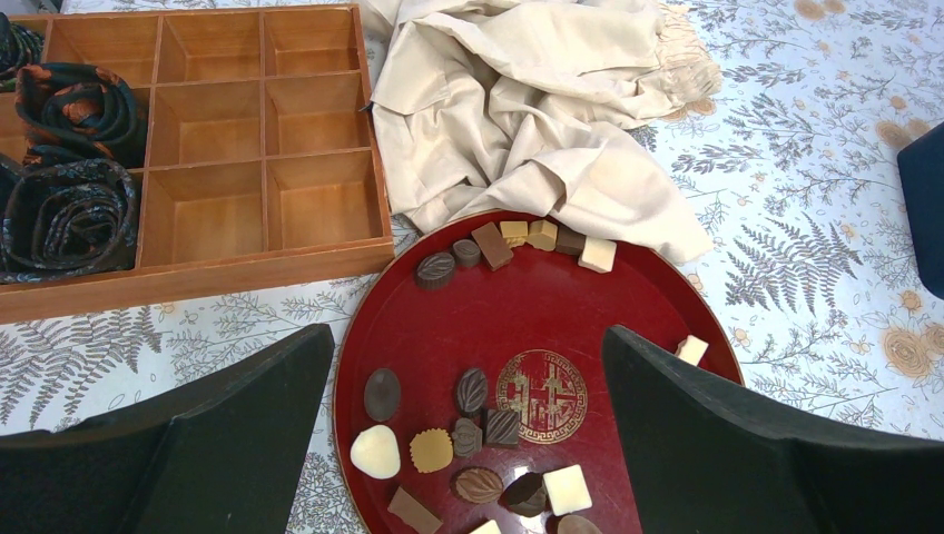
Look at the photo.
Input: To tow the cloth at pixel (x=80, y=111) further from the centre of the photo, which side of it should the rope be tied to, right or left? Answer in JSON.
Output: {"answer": "left"}
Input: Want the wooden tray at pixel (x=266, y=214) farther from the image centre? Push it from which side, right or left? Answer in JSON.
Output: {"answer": "right"}
